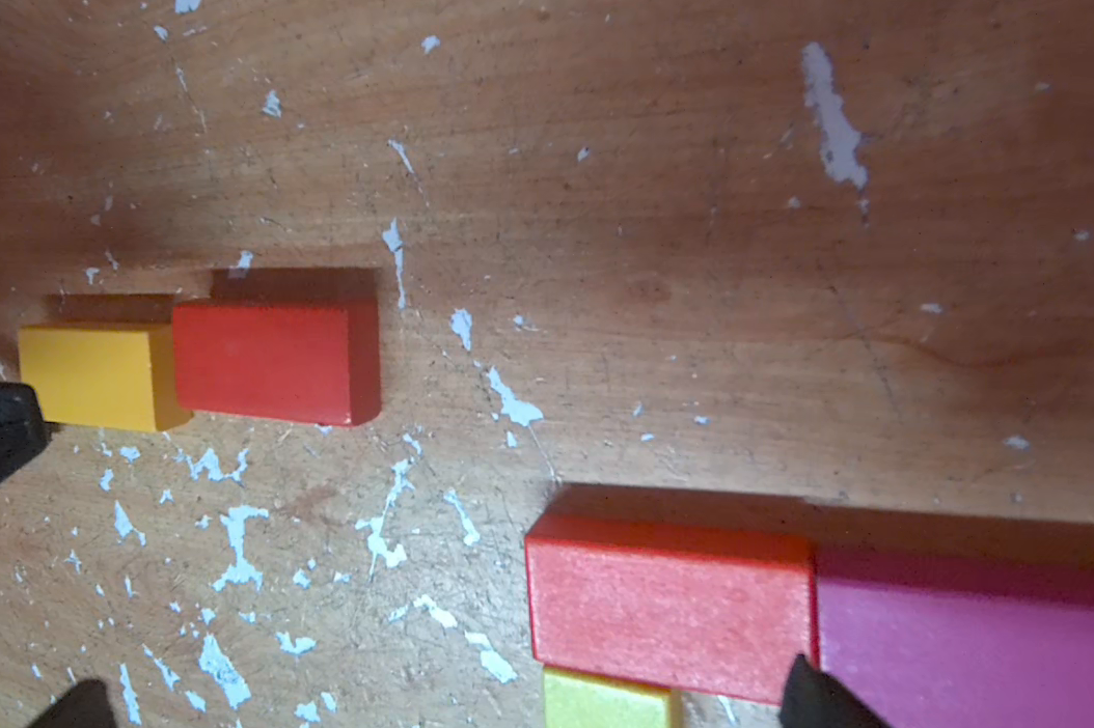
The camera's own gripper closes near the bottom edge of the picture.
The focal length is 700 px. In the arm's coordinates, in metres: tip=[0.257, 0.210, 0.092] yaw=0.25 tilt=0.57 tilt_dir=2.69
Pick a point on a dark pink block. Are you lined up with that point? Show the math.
Dark pink block: pixel (1057, 666)
Spot straight below the gripper: (590, 534)
Offset right in the picture ≈ 0.082 m
Offset up in the picture ≈ -0.006 m
Picture right, in the arm's axes = (cos(yaw), sin(yaw)) = (cos(0.25), sin(0.25)) = (0.969, 0.247)
Picture up, in the arm's axes = (-sin(yaw), cos(yaw)) = (-0.247, 0.969)
Move = offset right · picture right + offset up · picture up = 0.082 · (0.969, 0.247) + (-0.006) · (-0.247, 0.969) = (0.081, 0.014) m
Goal = tip + move = (0.257, 0.210) + (0.081, 0.014) = (0.338, 0.224) m
Length of the move = √(0.081² + 0.014²) = 0.082 m
Lined up (within 0.02 m)? 0.082 ≥ 0.02, so no
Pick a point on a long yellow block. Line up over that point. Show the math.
Long yellow block: pixel (613, 723)
Spot straight below the gripper: (590, 534)
Offset right in the picture ≈ 0.007 m
Offset up in the picture ≈ -0.039 m
Picture right, in the arm's axes = (cos(yaw), sin(yaw)) = (cos(0.25), sin(0.25)) = (0.969, 0.247)
Picture up, in the arm's axes = (-sin(yaw), cos(yaw)) = (-0.247, 0.969)
Move = offset right · picture right + offset up · picture up = 0.007 · (0.969, 0.247) + (-0.039) · (-0.247, 0.969) = (0.016, -0.036) m
Goal = tip + move = (0.257, 0.210) + (0.016, -0.036) = (0.273, 0.174) m
Length of the move = √(0.016² + (-0.036)²) = 0.039 m
Lined up already (within 0.02 m)? 0.039 ≥ 0.02, so no
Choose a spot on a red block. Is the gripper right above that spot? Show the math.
Red block: pixel (662, 606)
Spot straight below the gripper: (590, 534)
Offset right in the picture ≈ 0.017 m
Offset up in the picture ≈ -0.011 m
Picture right, in the arm's axes = (cos(yaw), sin(yaw)) = (cos(0.25), sin(0.25)) = (0.969, 0.247)
Picture up, in the arm's axes = (-sin(yaw), cos(yaw)) = (-0.247, 0.969)
Move = offset right · picture right + offset up · picture up = 0.017 · (0.969, 0.247) + (-0.011) · (-0.247, 0.969) = (0.019, -0.006) m
Goal = tip + move = (0.257, 0.210) + (0.019, -0.006) = (0.276, 0.204) m
Length of the move = √(0.019² + (-0.006)²) = 0.01992 m
Lined up (within 0.02 m)? 0.01992 < 0.02, so yes
